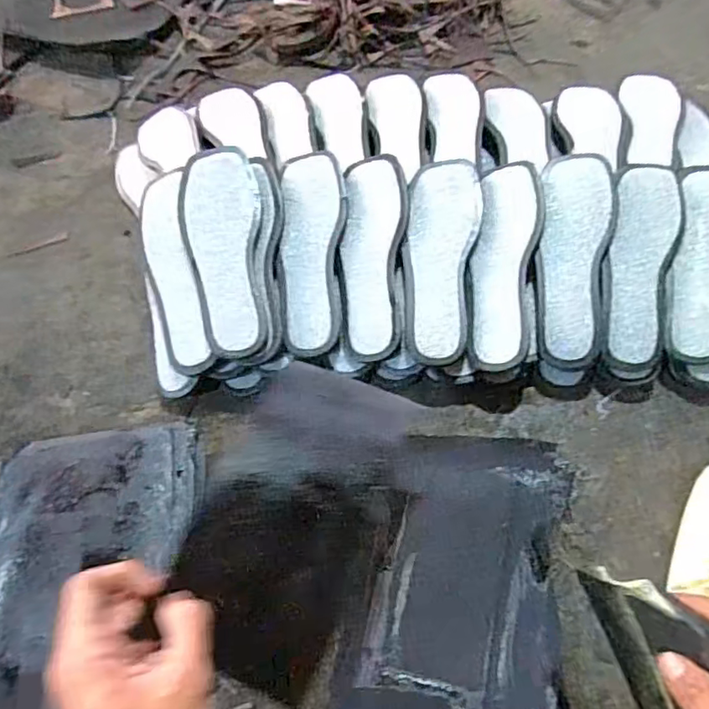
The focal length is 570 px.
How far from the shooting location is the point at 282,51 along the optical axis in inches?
36.23

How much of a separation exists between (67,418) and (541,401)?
532 millimetres

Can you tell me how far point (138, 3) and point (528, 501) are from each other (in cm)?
98.2

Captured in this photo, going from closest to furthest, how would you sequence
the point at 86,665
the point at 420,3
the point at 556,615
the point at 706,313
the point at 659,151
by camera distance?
the point at 86,665
the point at 556,615
the point at 706,313
the point at 659,151
the point at 420,3

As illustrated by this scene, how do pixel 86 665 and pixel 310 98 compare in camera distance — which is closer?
pixel 86 665

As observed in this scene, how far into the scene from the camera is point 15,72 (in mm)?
908

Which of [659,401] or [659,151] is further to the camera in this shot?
[659,151]

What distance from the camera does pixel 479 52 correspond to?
0.910 meters

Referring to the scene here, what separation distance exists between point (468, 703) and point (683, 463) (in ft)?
1.056

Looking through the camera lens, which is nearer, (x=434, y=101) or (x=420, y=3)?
(x=434, y=101)

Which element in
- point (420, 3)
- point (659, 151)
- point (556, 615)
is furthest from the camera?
point (420, 3)

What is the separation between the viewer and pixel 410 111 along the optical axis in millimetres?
744

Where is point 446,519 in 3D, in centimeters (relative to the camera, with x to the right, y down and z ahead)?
(8.6, 15.5, 53.9)

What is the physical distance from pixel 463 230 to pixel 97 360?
0.453 m

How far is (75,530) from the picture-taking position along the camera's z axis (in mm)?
552

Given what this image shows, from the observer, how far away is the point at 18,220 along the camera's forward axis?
2.538 feet

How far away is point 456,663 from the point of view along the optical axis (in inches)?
19.17

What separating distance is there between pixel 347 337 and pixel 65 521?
0.334 meters

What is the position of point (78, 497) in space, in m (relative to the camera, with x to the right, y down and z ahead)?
(-0.273, 0.141, 0.568)

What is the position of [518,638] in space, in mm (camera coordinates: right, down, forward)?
(142, 246, 497)

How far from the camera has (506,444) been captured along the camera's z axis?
0.585m

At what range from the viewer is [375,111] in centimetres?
75.0

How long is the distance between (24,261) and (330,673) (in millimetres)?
616
